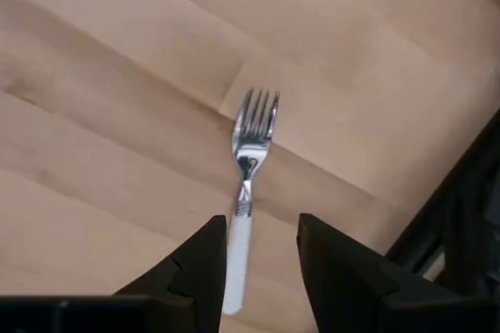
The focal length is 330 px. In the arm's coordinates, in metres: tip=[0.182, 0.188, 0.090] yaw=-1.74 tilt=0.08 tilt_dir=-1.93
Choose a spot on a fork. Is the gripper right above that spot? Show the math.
Fork: pixel (256, 117)
Where the gripper would land: (239, 139)
Offset right in the picture ≈ 0.010 m
Offset up in the picture ≈ 0.014 m
Picture right, in the arm's axes = (cos(yaw), sin(yaw)) = (cos(-1.74), sin(-1.74)) = (-0.168, -0.986)
Picture up, in the arm's axes = (-sin(yaw), cos(yaw)) = (0.986, -0.168)
Move = offset right × picture right + offset up × picture up = 0.010 × (-0.168, -0.986) + 0.014 × (0.986, -0.168) = (0.012, -0.012) m
Target = tip + move = (0.182, 0.188) + (0.012, -0.012) = (0.194, 0.176) m
Distance to move = √(0.012² + (-0.012)²) = 0.017 m
Lined up (within 0.02 m)? 0.017 < 0.02, so yes
